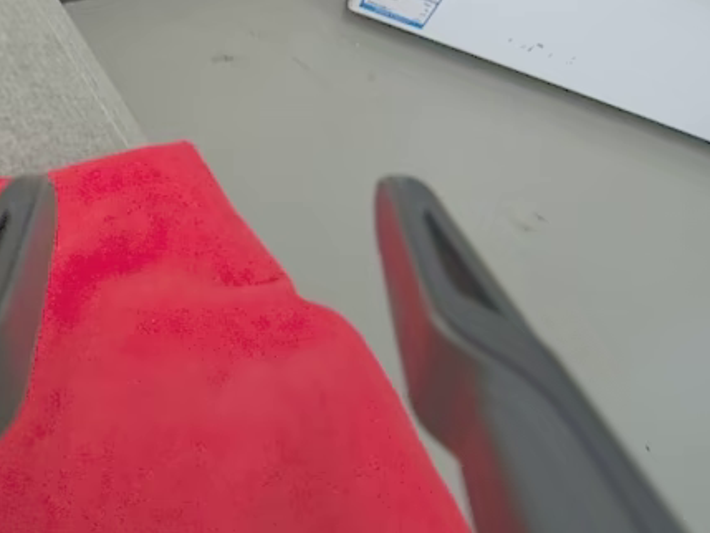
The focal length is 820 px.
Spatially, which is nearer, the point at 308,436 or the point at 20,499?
the point at 20,499

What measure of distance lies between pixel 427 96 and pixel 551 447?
90.6cm

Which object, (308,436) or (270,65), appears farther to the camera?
(270,65)

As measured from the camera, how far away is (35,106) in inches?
8.68

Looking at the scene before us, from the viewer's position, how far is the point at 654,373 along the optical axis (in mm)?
877

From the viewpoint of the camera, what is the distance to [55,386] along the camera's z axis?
6.56 inches

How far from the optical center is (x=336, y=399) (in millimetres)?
184

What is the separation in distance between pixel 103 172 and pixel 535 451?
0.513 feet

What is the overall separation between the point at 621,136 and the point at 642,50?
0.139 metres

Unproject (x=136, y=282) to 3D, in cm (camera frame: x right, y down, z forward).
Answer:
(-5.1, 0.4, 18.7)

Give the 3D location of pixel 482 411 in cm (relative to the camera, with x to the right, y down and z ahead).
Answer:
(1.1, 1.3, 8.0)

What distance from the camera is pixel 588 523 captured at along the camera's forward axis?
0.070 meters

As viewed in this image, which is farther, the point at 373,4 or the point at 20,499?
the point at 373,4

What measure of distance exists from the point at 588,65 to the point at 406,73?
0.204 m

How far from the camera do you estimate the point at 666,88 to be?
980mm

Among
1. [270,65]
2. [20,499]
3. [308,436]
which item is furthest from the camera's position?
[270,65]

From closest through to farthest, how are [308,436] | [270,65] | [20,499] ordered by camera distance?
[20,499], [308,436], [270,65]

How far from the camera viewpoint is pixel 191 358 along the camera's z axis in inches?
7.04

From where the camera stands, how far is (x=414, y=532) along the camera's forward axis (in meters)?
0.173

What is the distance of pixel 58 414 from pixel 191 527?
3.5cm

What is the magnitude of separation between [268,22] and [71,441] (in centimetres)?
81.8

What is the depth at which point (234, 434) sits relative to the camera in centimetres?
17.1

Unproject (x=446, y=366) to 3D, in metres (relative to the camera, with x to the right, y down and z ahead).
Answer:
(0.009, 0.010, 0.086)
